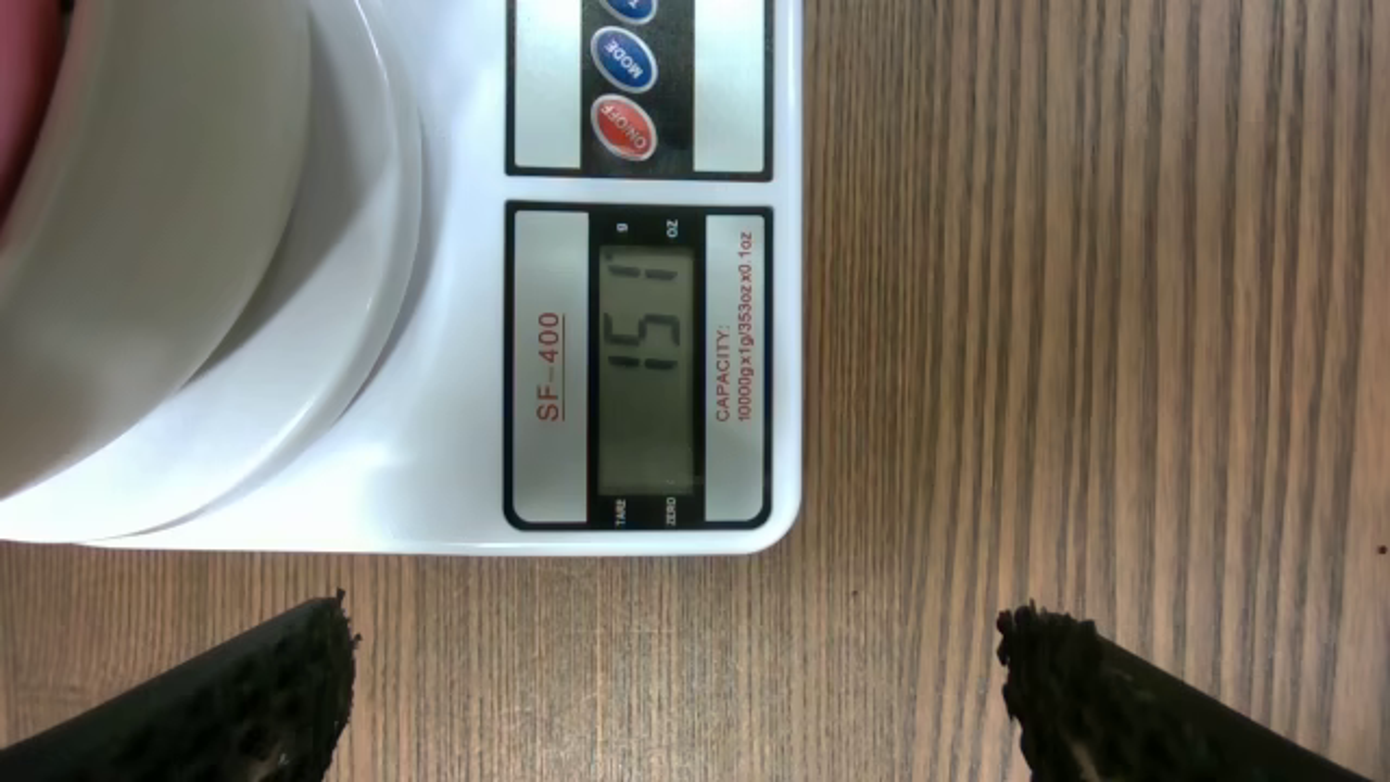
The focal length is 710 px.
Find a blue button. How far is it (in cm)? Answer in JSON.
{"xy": [624, 61], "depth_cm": 14.8}
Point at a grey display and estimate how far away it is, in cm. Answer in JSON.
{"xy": [648, 335], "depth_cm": 14.8}
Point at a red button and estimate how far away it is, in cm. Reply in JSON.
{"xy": [624, 129], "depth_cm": 14.7}
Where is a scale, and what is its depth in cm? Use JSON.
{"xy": [500, 381], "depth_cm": 14.5}
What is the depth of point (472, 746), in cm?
16.9
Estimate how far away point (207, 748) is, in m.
0.069
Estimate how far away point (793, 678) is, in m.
0.166
